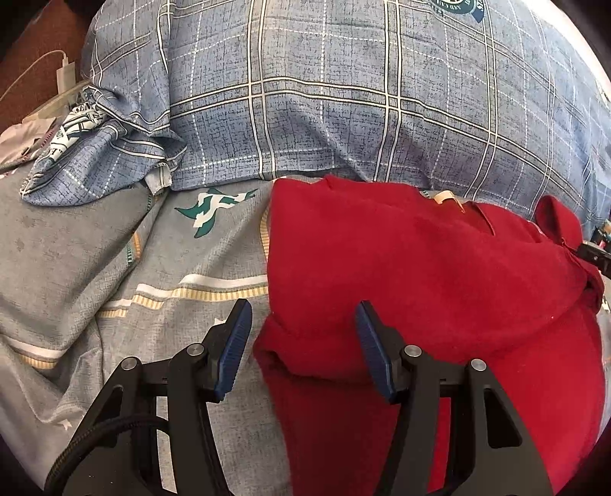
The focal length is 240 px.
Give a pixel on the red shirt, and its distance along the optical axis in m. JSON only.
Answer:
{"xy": [420, 267], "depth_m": 0.136}

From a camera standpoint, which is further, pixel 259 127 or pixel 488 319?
pixel 259 127

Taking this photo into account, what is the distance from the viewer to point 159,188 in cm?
22.5

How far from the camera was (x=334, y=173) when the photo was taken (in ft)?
0.856

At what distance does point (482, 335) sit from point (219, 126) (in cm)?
30.6

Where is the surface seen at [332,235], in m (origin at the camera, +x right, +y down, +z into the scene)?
(0.020, -0.009, 0.154)

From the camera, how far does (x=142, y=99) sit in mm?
183

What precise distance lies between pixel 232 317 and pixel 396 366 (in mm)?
70

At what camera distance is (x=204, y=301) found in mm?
143

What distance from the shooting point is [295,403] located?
99 millimetres

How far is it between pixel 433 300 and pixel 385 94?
0.693 feet

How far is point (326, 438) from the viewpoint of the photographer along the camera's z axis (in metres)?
0.085

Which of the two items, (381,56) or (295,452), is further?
(381,56)

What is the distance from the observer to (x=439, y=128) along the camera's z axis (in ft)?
0.691

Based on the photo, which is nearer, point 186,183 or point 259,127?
point 259,127

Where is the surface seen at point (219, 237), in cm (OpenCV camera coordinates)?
(-6.6, -1.0, 18.0)

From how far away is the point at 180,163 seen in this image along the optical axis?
0.826 ft

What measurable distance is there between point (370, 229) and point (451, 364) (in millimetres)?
105
